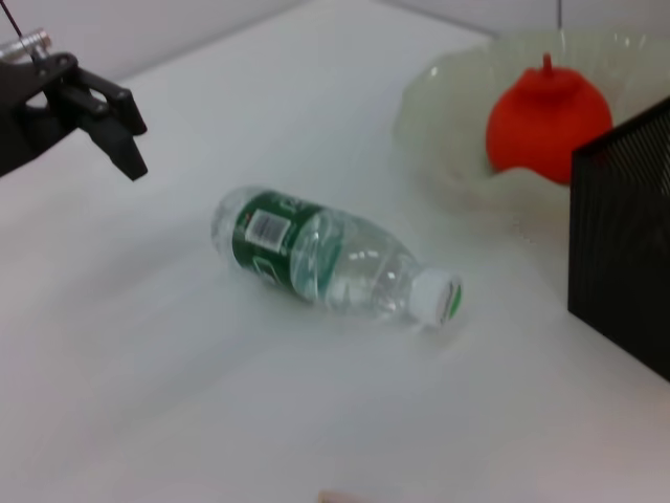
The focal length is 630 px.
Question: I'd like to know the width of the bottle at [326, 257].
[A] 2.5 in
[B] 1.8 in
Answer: A

